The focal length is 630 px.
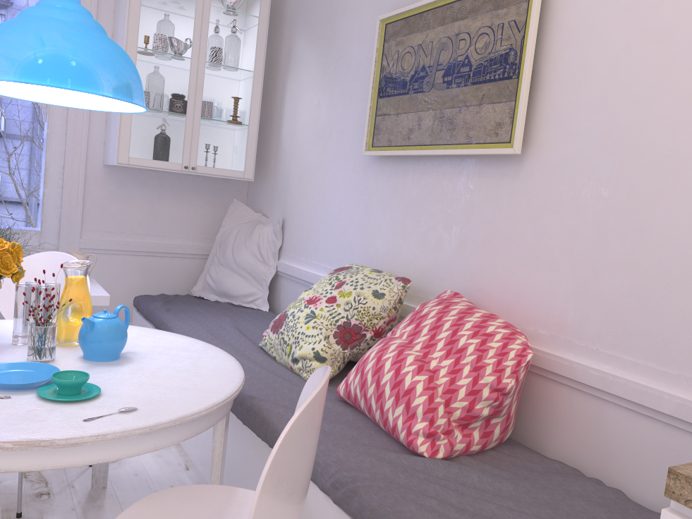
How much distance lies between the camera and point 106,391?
5.24ft

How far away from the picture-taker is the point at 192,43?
3558 millimetres

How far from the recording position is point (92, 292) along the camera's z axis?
295 cm

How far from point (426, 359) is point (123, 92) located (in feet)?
4.12

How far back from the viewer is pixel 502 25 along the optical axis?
2.16m

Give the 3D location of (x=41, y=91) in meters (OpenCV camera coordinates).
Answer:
(-1.10, -0.61, 2.25)

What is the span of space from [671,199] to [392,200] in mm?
1297

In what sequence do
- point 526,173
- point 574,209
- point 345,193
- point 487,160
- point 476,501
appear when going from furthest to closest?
point 345,193
point 487,160
point 526,173
point 574,209
point 476,501

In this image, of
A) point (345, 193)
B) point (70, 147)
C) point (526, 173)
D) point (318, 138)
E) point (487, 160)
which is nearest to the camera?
point (526, 173)

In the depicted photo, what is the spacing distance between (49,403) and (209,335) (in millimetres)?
1441

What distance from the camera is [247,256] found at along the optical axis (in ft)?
12.5

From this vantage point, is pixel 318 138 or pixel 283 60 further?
pixel 283 60

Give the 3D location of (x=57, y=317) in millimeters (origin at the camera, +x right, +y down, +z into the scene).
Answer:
(-901, 182, 1948)

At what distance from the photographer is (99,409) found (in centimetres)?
147

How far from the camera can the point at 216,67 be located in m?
3.65

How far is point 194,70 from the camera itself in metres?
3.59

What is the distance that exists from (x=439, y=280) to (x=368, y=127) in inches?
32.8

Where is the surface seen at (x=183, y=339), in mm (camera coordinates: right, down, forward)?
(-576, 284, 2218)

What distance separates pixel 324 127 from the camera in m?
3.36

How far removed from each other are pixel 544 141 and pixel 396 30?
0.99 meters

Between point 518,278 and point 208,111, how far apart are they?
2270mm

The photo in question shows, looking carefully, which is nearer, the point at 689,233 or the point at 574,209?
the point at 689,233

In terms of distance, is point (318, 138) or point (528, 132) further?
point (318, 138)
